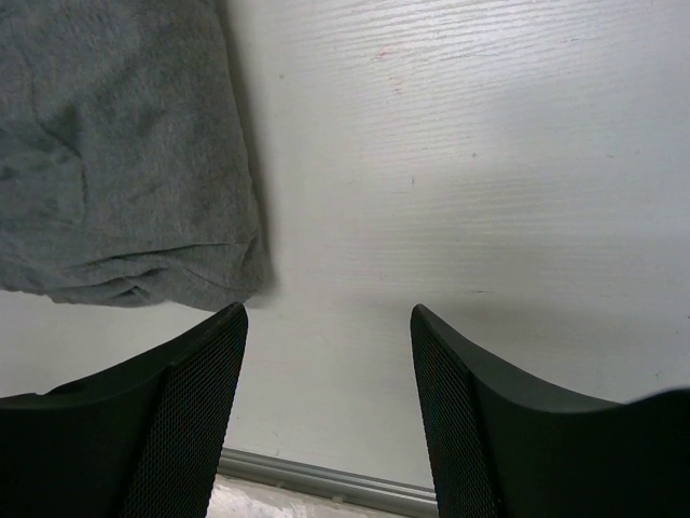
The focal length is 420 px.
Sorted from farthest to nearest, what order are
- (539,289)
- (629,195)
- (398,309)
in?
(398,309) > (539,289) > (629,195)

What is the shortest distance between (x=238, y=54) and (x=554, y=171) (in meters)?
0.20

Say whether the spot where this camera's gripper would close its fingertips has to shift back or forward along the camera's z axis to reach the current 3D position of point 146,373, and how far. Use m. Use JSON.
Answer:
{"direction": "back", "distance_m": 0.065}

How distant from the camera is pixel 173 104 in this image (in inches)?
9.95

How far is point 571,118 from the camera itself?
0.700ft

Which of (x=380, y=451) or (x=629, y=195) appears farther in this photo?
(x=380, y=451)

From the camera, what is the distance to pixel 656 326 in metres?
0.23

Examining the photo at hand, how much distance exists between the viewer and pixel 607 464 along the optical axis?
0.04 m

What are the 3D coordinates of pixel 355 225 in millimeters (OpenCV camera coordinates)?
(6, -26, 273)

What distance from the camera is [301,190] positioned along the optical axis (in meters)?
0.28

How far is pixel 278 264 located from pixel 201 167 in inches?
3.29

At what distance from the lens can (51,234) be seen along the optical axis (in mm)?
342

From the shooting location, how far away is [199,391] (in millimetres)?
103

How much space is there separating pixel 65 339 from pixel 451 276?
15.38 inches

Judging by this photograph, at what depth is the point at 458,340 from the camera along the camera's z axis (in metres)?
0.11

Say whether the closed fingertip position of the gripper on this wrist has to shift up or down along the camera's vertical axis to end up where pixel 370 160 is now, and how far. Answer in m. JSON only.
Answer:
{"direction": "up", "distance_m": 0.081}

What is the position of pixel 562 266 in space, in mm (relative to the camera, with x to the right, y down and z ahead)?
(122, 0, 235)

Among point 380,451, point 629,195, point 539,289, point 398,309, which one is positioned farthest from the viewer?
point 380,451

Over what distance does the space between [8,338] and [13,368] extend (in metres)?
0.04

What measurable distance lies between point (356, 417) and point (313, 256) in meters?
0.13

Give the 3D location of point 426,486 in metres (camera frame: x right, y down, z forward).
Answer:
(0.061, 0.165, 0.314)

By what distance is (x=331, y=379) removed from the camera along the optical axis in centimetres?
31.6

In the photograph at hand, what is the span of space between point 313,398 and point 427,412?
8.61 inches

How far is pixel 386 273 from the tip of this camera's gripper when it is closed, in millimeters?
131

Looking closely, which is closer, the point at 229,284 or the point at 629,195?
the point at 629,195

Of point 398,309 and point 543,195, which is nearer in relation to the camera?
point 543,195

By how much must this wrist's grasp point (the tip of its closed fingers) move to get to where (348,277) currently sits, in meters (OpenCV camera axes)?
(0.009, -0.008, 0.136)
